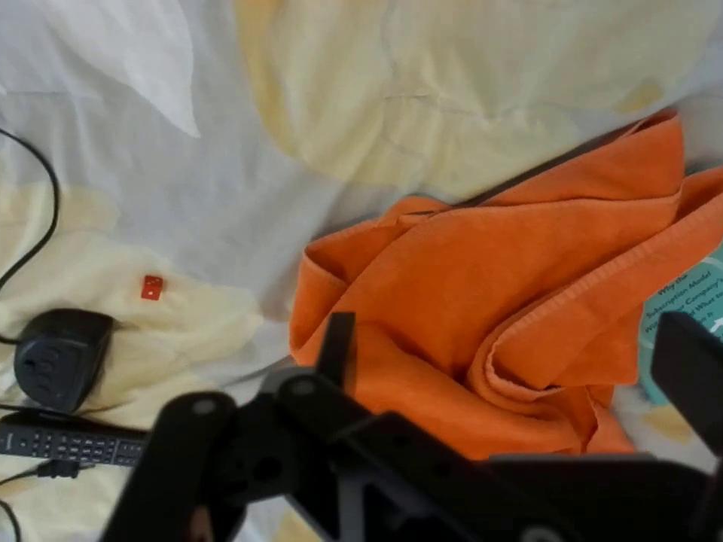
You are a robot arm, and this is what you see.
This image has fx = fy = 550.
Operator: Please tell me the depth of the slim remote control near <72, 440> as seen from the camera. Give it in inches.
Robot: Approximately 21.4 inches.
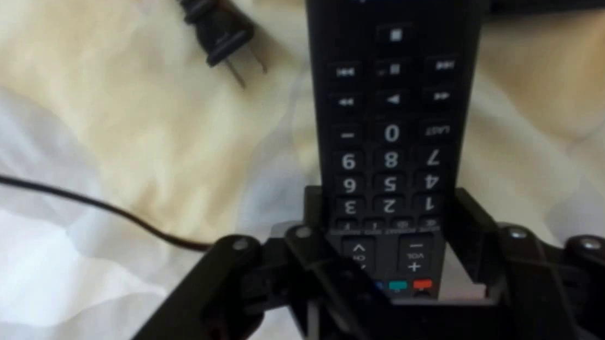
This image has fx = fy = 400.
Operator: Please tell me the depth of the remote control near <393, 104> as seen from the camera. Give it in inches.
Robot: Approximately 5.1 inches.
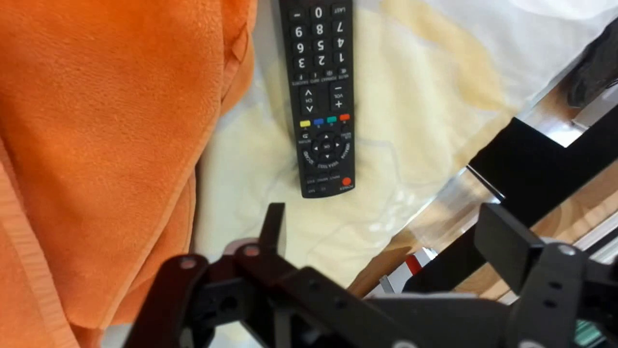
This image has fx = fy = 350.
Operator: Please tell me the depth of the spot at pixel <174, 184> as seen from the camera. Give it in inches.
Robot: Approximately 10.1 inches.
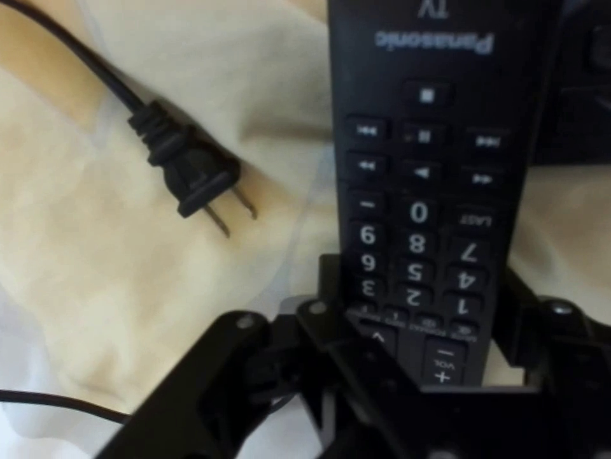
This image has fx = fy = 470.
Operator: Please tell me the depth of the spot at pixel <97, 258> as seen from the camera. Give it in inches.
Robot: Approximately 7.0 inches.
